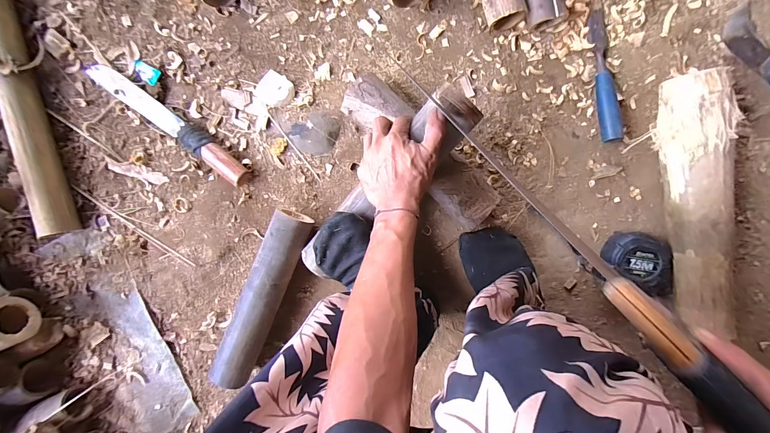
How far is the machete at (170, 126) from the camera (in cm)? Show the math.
Endpoints: (94, 65), (248, 180)
Real size ≈ 33.0 cm
Size in pixels = sqrt((248 - 94)^2 + (180 - 65)^2) = 192 px
Focal length ≈ 330 px
Depth = focal length * real size / size in pixels = 330 * 33.0 / 192 = 56.7 cm
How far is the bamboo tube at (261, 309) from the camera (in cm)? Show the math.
Endpoints: (296, 212), (223, 389)
Real size ≈ 31.6 cm
Size in pixels = sqrt((296 - 223)^2 + (389 - 212)^2) = 191 px
Depth = focal length * real size / size in pixels = 330 * 31.6 / 191 = 54.6 cm
